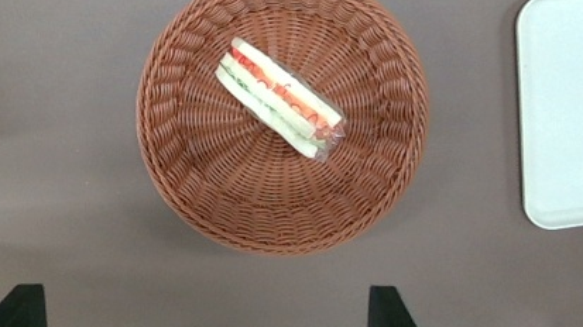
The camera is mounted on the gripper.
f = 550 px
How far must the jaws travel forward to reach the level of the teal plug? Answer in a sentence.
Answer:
This image doesn't seem to have a teal plug in it.
Work out whether, in its camera frame, the gripper shifts up or down to point straight at the sandwich at (280, 99). Answer in a sentence.
Answer:
Shift up.
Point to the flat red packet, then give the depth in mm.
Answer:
I can't answer that: there isn't a flat red packet in the photo.
